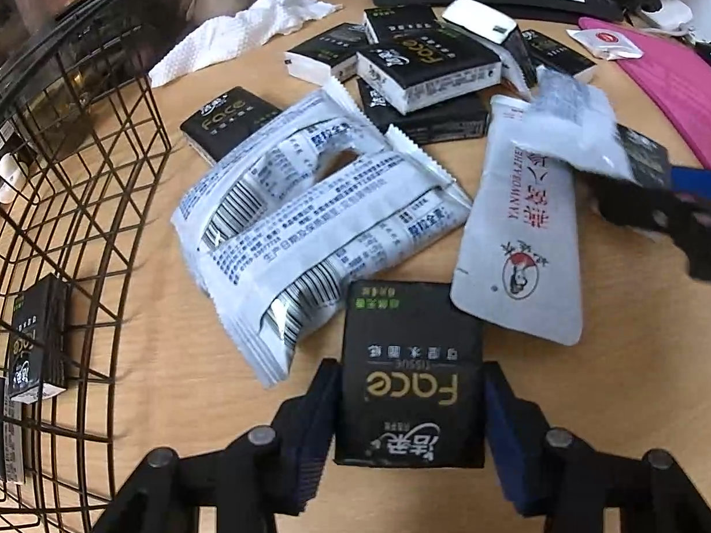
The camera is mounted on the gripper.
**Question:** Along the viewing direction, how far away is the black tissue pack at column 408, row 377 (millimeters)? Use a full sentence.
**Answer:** The z-distance from the camera to the black tissue pack at column 408, row 377 is 106 millimeters.

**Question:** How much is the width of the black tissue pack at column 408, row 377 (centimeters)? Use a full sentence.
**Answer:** From the image, the width of the black tissue pack at column 408, row 377 is estimated at 4.5 centimeters.

